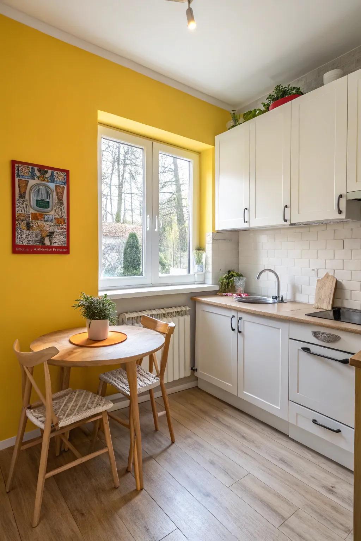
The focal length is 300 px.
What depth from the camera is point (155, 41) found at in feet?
7.55

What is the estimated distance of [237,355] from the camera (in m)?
2.58

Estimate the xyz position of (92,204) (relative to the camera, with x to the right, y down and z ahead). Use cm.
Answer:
(-69, -52, 239)

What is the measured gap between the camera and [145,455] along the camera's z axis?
2.02m

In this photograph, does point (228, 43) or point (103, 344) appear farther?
point (228, 43)

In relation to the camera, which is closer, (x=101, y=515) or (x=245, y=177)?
(x=101, y=515)

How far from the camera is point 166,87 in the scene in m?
2.81

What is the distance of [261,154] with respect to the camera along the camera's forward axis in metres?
2.66

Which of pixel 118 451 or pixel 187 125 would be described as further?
pixel 187 125

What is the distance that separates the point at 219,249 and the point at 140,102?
158 centimetres

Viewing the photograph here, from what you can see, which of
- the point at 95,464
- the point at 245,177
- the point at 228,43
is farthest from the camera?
the point at 245,177

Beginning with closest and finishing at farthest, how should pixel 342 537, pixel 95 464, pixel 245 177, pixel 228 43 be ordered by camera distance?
pixel 342 537, pixel 95 464, pixel 228 43, pixel 245 177

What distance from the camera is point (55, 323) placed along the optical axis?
2234mm

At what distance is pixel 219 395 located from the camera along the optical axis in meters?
2.84

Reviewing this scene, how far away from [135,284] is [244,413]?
1471 millimetres

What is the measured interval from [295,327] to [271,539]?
1.17m

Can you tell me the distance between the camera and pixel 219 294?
10.4ft

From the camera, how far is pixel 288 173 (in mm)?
2432

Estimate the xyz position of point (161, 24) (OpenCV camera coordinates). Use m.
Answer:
(-0.13, -1.71, 2.12)

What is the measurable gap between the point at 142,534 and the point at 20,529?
0.60m

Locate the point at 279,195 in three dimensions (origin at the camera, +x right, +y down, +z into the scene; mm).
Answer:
(815, -621, 2514)

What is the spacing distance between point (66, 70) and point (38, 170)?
0.80 m

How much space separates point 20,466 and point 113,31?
3008mm
